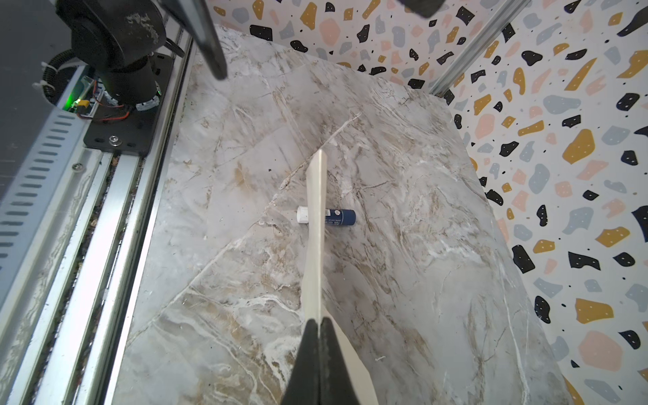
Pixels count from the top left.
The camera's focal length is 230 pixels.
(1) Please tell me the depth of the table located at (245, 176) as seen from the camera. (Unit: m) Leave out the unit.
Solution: 0.369
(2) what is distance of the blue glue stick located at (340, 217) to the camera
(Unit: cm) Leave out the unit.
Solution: 37.2
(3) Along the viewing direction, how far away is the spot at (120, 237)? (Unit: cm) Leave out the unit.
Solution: 27.9
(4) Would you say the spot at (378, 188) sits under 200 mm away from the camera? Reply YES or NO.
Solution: NO.
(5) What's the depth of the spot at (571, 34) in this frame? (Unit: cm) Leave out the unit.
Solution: 48.1
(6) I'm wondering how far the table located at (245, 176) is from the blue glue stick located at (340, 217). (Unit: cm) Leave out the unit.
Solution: 16.6
